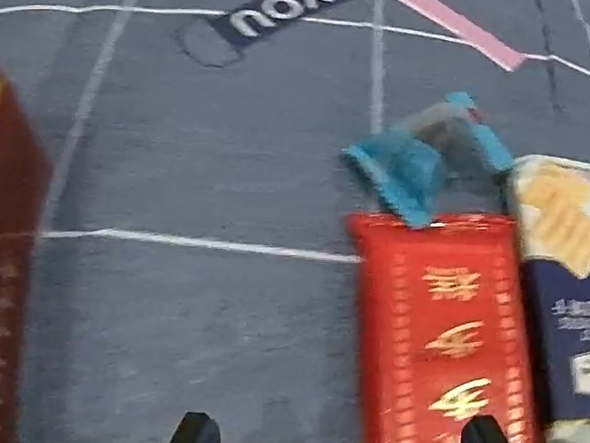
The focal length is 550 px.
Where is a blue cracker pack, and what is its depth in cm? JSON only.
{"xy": [586, 304], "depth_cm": 18.1}
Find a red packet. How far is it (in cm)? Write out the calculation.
Location: (444, 356)
Edge pixels: (361, 371), (529, 371)
Size in the image = 529 - 361 = 168 px
Actual size ≈ 5.5 cm
Depth = focal length · actual size / size in the image = 550 · 5.5 / 168 = 18.0 cm
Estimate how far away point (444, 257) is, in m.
0.184
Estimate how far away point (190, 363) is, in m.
0.172
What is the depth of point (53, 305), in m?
0.172
